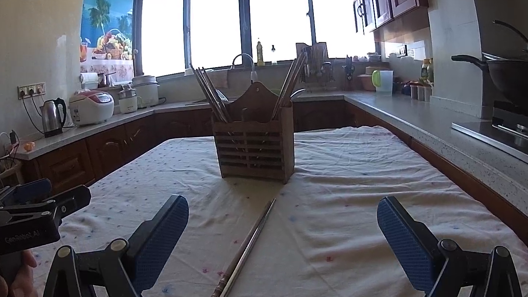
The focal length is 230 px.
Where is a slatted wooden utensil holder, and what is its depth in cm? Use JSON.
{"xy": [254, 146], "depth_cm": 41.1}
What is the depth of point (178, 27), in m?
2.118
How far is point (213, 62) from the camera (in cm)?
220.2
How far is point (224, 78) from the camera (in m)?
2.006
